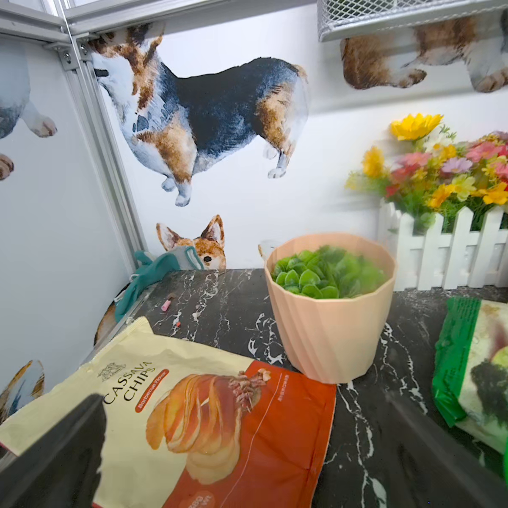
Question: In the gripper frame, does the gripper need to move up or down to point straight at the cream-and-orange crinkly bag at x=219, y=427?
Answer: Down.

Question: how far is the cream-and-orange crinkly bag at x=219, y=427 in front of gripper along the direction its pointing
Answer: 11.3 cm.

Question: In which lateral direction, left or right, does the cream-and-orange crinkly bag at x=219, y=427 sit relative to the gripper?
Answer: Left.

